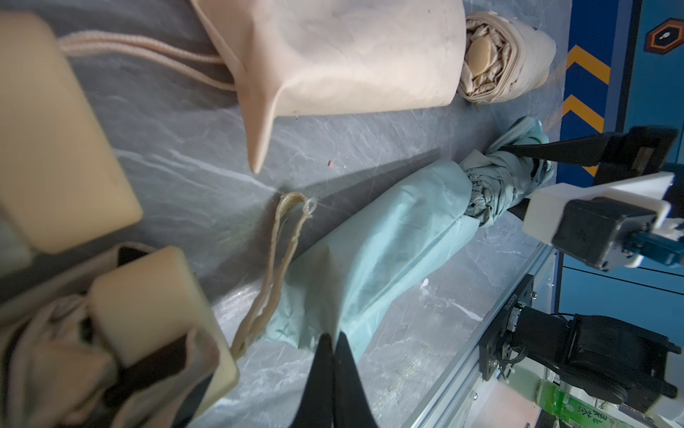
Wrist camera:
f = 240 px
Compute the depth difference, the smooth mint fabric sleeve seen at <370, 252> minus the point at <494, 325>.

Around -0.222 meters.

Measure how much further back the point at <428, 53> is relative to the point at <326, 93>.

Around 0.040 meters.

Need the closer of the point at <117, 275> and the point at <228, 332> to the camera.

The point at <117, 275>.

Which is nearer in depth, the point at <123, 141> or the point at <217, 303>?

The point at <123, 141>.

